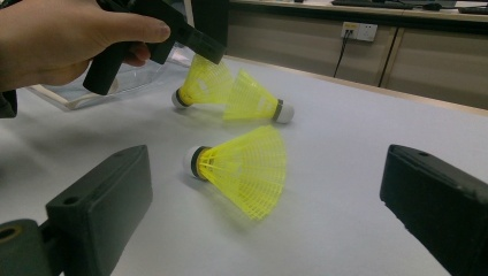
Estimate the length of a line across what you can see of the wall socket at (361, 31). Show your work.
Actual span: about 16.9 cm
Endpoints: (342, 29), (375, 33)
Apparent span = sqrt((375 - 342)^2 + (33 - 29)^2) = 33 px
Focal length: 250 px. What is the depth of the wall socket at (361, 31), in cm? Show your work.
Distance = focal length * actual span / apparent span = 250 * 16.9 / 33 = 128.0 cm
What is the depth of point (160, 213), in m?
0.179
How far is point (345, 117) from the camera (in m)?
0.322
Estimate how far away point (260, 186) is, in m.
0.197
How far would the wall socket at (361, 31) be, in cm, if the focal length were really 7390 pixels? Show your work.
Distance = focal length * actual span / apparent span = 7390 * 16.9 / 33 = 3784.6 cm
